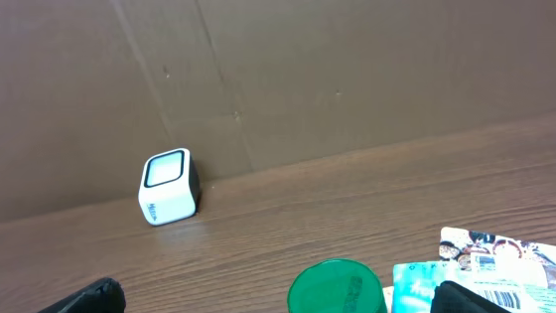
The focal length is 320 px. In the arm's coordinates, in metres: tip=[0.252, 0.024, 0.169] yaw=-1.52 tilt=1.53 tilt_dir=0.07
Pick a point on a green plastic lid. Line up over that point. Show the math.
Green plastic lid: pixel (337, 307)
Where the gripper would land: below the picture
Offset right in the picture ≈ 0.011 m
Offset up in the picture ≈ 0.080 m
Picture right, in the arm's axes = (cos(yaw), sin(yaw)) = (cos(-1.52), sin(-1.52)) = (0.051, -0.999)
Picture up, in the arm's axes = (-sin(yaw), cos(yaw)) = (0.999, 0.051)
Move = offset right * picture right + offset up * picture up = 0.011 * (0.051, -0.999) + 0.080 * (0.999, 0.051) = (0.080, -0.007) m
New position = tip + move = (0.252, 0.024) + (0.080, -0.007) = (0.332, 0.017) m
Length of the move = sqrt(0.080^2 + (-0.007)^2) = 0.080 m
Lined up already (within 0.02 m)? 0.080 >= 0.02, so no
